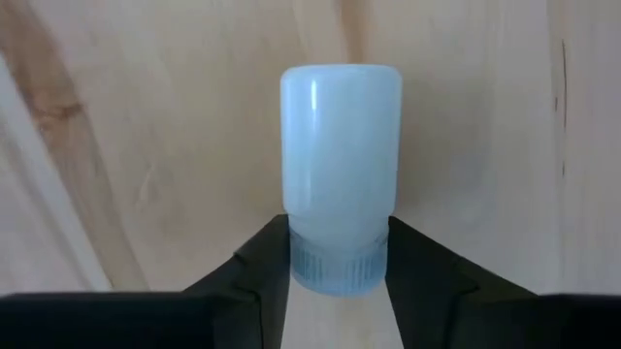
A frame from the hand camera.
<question>The white bottle at (342, 145) less wide than 4.9 cm?
A. No B. Yes</question>
<answer>B</answer>
<question>how long the white bottle at (342, 145) in real life
A. 10.5 cm B. 6.4 cm C. 3.9 cm</question>
<answer>B</answer>
